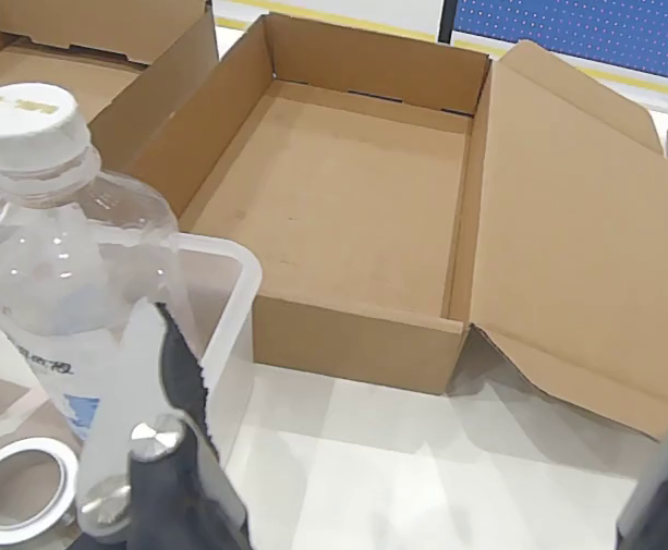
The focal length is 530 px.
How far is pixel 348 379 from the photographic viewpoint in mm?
315

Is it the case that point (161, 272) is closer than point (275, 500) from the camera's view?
Yes

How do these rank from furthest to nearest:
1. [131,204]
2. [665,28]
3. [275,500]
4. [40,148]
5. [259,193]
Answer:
[665,28] → [259,193] → [275,500] → [131,204] → [40,148]

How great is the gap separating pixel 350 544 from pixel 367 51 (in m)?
0.415

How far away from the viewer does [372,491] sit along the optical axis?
0.892 feet

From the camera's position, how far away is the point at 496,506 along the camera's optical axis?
0.265m

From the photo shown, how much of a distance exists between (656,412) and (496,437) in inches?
3.52

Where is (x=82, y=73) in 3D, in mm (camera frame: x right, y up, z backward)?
(-231, 186, -528)

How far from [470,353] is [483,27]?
198.7cm

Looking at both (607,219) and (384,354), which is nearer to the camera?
(384,354)

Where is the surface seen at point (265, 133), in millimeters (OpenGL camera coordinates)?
(-58, 122, -473)

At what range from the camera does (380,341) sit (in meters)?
0.279

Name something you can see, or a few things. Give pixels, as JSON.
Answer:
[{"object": "clear tub", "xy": [228, 342]}]

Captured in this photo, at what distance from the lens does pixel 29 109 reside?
0.165 metres

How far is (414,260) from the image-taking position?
1.244 ft

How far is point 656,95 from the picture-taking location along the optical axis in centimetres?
190.9

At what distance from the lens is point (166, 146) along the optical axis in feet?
1.234

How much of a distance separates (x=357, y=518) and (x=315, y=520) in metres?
0.021
